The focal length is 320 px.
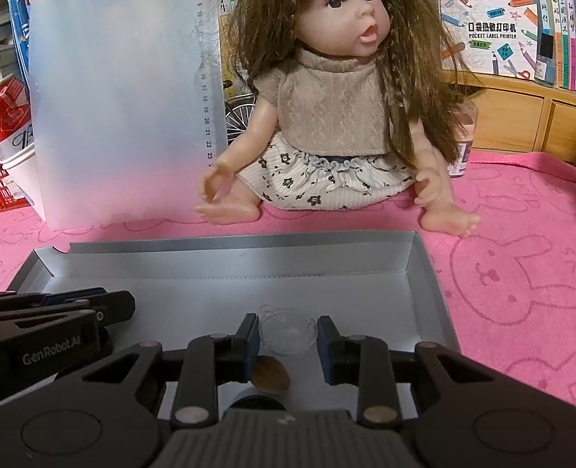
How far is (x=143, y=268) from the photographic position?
8.22 inches

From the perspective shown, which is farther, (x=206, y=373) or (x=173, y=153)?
(x=173, y=153)

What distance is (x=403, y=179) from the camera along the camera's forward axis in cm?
24.1

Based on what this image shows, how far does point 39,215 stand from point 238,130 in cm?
29.4

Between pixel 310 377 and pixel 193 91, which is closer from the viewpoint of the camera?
pixel 310 377

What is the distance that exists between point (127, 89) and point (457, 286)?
0.315m

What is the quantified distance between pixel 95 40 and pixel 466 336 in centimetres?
39.3

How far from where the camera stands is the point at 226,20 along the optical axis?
0.241 meters

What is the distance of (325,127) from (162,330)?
7.22 inches

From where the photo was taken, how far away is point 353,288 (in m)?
0.188

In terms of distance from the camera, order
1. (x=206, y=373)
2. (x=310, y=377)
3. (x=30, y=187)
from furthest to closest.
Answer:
(x=30, y=187) → (x=310, y=377) → (x=206, y=373)

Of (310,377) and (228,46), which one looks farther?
(228,46)

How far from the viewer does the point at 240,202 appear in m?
0.251

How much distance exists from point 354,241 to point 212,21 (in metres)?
0.222

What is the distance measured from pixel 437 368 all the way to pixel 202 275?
0.164 metres

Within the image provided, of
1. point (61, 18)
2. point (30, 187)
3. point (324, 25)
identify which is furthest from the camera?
point (30, 187)

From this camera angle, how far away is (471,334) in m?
0.158

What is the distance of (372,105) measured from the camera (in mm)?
216

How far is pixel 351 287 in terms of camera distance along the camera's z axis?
0.620 feet

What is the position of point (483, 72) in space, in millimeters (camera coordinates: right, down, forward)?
(195, -163, 249)

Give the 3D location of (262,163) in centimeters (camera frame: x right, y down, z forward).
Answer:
(-2.1, -6.0, 27.1)

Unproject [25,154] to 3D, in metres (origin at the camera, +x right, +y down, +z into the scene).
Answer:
(-0.284, -0.089, 0.257)

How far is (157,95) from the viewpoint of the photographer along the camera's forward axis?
255 millimetres
